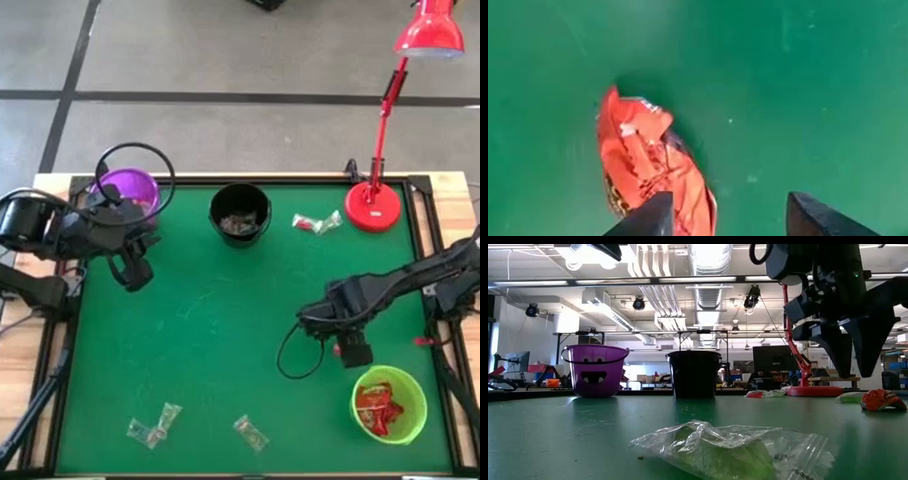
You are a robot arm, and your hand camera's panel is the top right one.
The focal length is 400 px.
**What's the z-distance of pixel 580,76 from the camera, in centimeters? Round it. Answer in a sentence.**
Its depth is about 14 cm.

**How far is the orange-red candy at 650,172 to pixel 706,25, in centimeters? Round it. Tell me briefly.**
About 5 cm.

**Pixel 525,102 from pixel 886,95, distance, in centimeters? Round it. Answer in a sentence.**
The distance is about 13 cm.

**Judging from the image, how far is pixel 580,76 from pixel 622,167, in centimeters? Round it. Answer in a sentence.**
It's about 4 cm.

**how far is pixel 888,51 from pixel 649,52 in real life
Use centimeters. Round it. Answer in a sentence.**
I get 8 cm.

**How far does pixel 888,51 lie from the point of view of this shot, in centimeters? Round it. Answer in a sentence.**
I'd estimate 13 cm.

**Tell me the distance from the camera to pixel 622,167. Use centimeters. Round it. Tell me briefly.**
About 13 cm.

